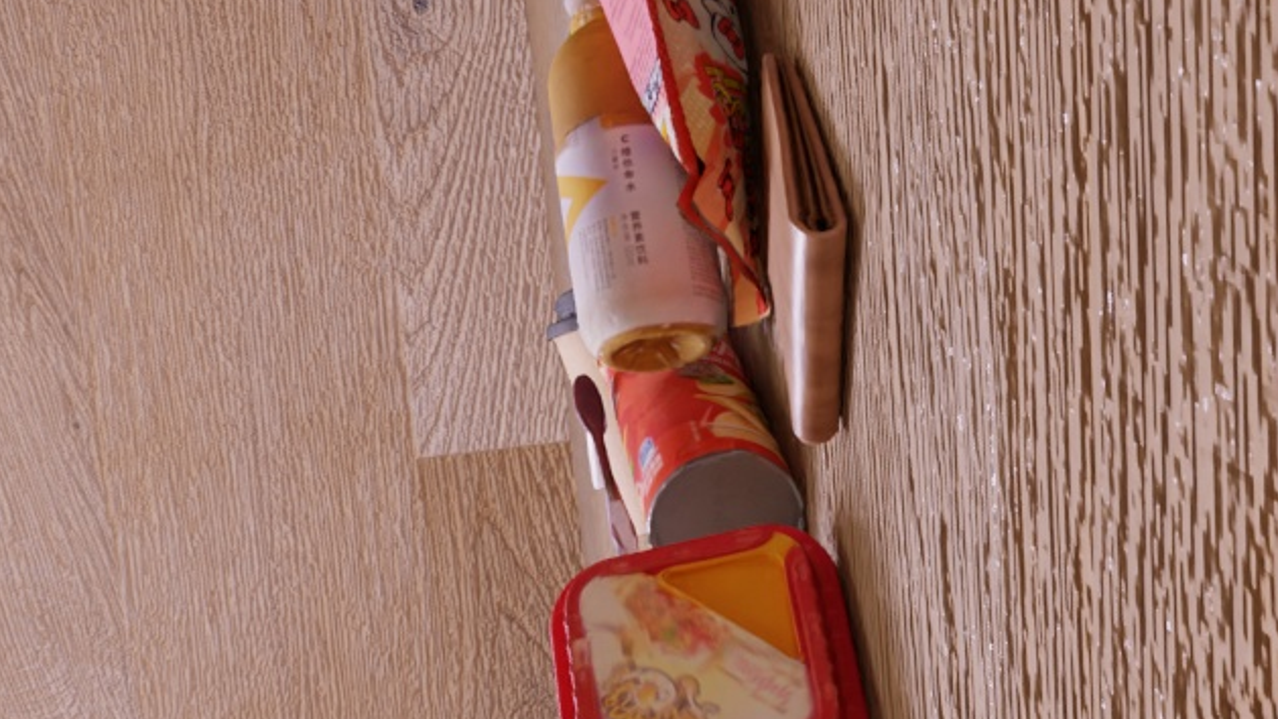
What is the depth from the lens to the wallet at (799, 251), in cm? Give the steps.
Edges: (797, 67), (814, 447)
True size across the line of sight ≈ 14.2 cm
Size in pixels = √((814 - 797)² + (447 - 67)²) = 380 px
Focal length ≈ 1860 px
Depth = focal length × true size / size in pixels = 1860 × 14.2 / 380 = 69.5 cm
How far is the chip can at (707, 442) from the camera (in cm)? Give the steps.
Edges: (723, 340), (779, 524)
True size across the line of sight ≈ 9.1 cm
Size in pixels = √((779 - 723)² + (524 - 340)²) = 192 px
Depth = focal length × true size / size in pixels = 1860 × 9.1 / 192 = 88.2 cm
